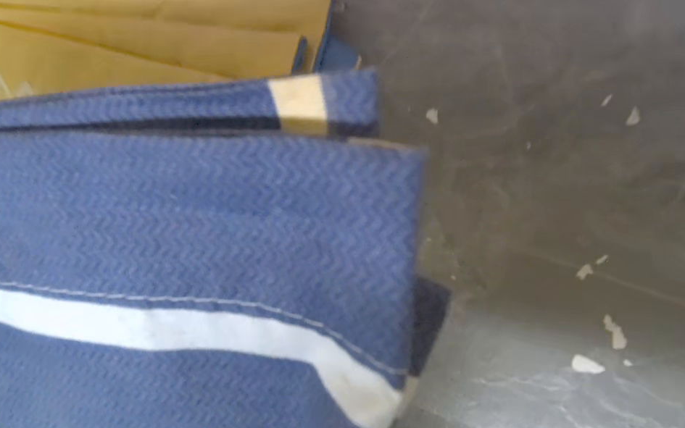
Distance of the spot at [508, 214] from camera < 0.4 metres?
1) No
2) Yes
2

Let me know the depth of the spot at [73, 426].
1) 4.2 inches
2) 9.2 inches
1

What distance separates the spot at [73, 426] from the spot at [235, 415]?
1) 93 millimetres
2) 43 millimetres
2

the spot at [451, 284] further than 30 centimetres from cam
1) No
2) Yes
1

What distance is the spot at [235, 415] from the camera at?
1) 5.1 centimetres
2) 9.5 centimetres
2

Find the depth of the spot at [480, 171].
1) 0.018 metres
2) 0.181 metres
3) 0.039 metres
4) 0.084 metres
2

